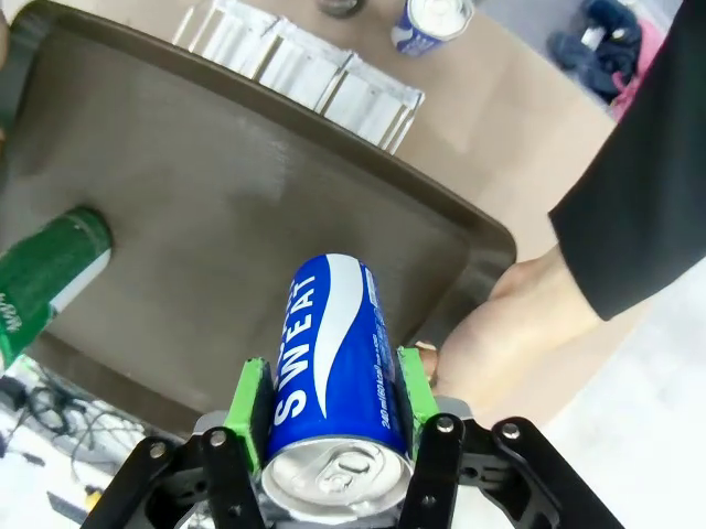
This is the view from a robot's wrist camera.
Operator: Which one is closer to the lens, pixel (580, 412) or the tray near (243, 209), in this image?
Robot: That's the tray near (243, 209).
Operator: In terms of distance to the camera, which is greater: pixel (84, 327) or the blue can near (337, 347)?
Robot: Probably pixel (84, 327).
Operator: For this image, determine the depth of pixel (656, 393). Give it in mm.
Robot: Approximately 1252mm.
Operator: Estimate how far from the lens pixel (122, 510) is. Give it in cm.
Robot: That's 7.2cm.
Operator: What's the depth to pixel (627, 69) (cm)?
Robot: 93.0cm, roughly.
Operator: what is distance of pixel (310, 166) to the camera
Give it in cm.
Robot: Maybe 23.2cm.
